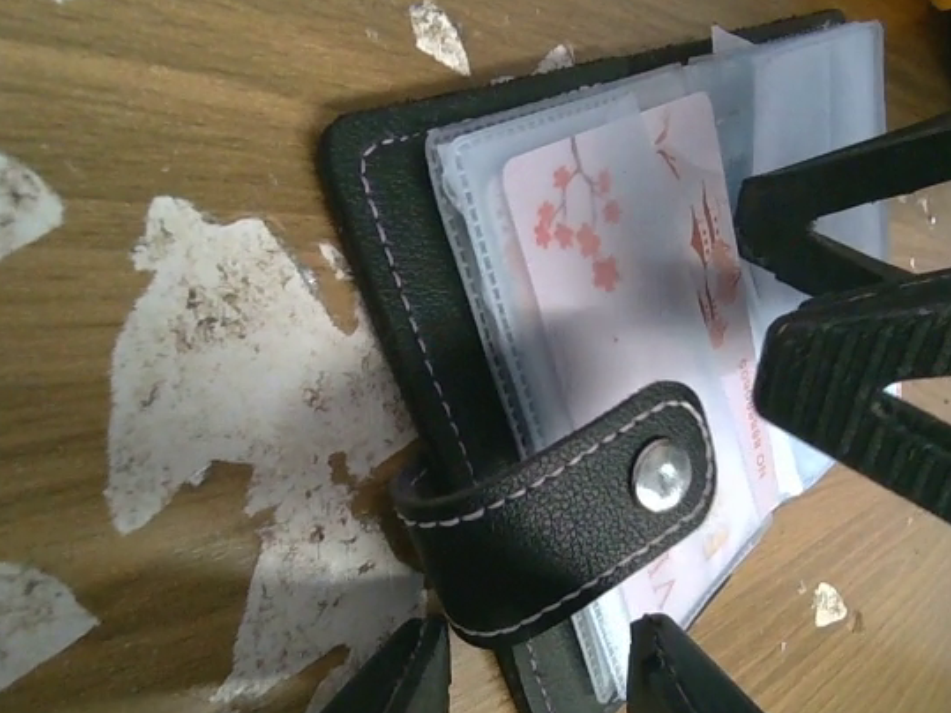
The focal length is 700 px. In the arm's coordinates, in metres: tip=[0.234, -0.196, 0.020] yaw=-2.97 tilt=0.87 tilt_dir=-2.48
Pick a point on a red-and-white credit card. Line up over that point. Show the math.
Red-and-white credit card: at (623, 246)
Where the gripper would land: (473, 633)
Error right in the image ≈ 0.022 m
Error up in the image ≈ 0.059 m
Image right, in the arm's axes = (cos(yaw), sin(yaw)) = (cos(-2.97), sin(-2.97)) = (-0.985, -0.171)
Image up, in the arm's axes = (-sin(yaw), cos(yaw)) = (0.171, -0.985)
Move = error right × image right + error up × image up = 0.022 × (-0.985, -0.171) + 0.059 × (0.171, -0.985) = (-0.012, -0.062) m
New position = tip + move = (0.234, -0.196) + (-0.012, -0.062) = (0.222, -0.258) m
Distance to move = √((-0.012)² + (-0.062)²) = 0.063 m
Lined up before the move (within 0.02 m)? 0.063 ≥ 0.02, so no
